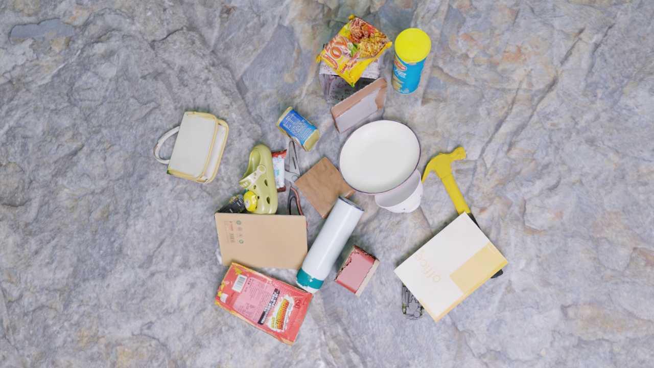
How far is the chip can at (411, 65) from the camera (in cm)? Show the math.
Edges: (418, 28), (397, 91)
Real size across the view ≈ 14.6 cm
Size in pixels = √((418 - 397)² + (91 - 28)²) = 66 px
Focal length ≈ 470 px
Distance from the camera = focal length × real size / size in pixels = 470 × 14.6 / 66 = 104.0 cm
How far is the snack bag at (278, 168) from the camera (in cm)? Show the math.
Edges: (279, 151), (279, 192)
Real size across the view ≈ 9.7 cm
Size in pixels = 192 - 151 = 41 px
Distance from the camera = focal length × real size / size in pixels = 470 × 9.7 / 41 = 111.2 cm
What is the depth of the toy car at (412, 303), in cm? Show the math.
Edges: (402, 288), (423, 314)
Real size across the view ≈ 7.6 cm
Size in pixels = √((423 - 402)² + (314 - 288)²) = 33 px
Distance from the camera = focal length × real size / size in pixels = 470 × 7.6 / 33 = 108.2 cm
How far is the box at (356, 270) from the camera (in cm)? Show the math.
Edges: (367, 252), (345, 288)
Real size across the view ≈ 9.0 cm
Size in pixels = √((367 - 345)² + (288 - 252)²) = 42 px
Distance from the camera = focal length × real size / size in pixels = 470 × 9.0 / 42 = 100.7 cm
